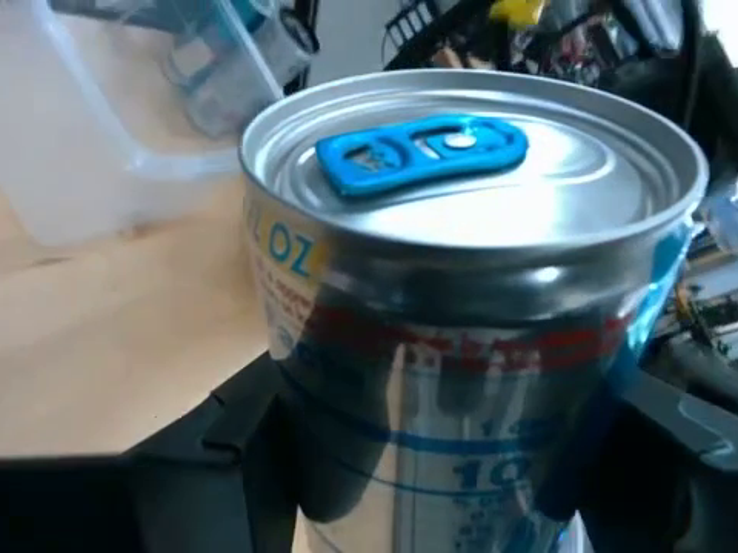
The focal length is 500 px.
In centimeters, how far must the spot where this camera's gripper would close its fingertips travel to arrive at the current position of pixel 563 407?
4.6

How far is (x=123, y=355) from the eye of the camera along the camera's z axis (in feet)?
1.278

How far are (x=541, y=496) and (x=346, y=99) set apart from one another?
0.069 metres

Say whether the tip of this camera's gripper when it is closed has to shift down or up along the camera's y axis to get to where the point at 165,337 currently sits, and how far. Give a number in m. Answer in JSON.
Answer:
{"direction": "down", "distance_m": 0.033}

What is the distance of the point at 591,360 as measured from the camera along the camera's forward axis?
0.063m

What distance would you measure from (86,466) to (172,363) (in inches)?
16.24

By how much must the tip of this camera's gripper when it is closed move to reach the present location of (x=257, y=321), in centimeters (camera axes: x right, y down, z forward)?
(-12.6, 2.8, 40.7)

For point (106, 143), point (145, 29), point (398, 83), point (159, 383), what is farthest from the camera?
point (145, 29)

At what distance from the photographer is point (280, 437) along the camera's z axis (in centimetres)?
7.8

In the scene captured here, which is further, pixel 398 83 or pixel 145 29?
pixel 145 29

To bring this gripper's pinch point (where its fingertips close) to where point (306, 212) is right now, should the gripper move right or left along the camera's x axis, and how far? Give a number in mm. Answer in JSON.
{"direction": "left", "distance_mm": 19}

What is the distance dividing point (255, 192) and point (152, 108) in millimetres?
541

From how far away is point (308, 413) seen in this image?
73mm

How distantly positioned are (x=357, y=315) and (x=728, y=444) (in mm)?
48

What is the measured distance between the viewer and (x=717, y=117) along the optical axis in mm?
202

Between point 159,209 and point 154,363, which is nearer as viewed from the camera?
point 154,363

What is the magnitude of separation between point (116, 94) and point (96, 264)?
0.657 ft

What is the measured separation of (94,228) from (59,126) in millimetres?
101

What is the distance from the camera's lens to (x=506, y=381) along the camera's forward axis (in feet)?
0.199

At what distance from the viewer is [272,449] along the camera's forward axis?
0.075m

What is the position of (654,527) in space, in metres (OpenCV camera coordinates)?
(0.038, 0.033, 0.066)

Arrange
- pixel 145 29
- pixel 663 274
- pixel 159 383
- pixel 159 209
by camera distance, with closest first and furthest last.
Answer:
pixel 663 274
pixel 159 383
pixel 159 209
pixel 145 29

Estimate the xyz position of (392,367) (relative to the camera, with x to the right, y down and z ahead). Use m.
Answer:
(0.003, 0.011, 0.061)

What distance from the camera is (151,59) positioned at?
56.3 centimetres

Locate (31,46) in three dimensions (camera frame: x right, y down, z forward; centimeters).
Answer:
(-20.8, -14.2, 30.9)

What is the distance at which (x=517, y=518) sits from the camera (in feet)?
0.239

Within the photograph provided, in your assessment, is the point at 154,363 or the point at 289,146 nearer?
the point at 289,146
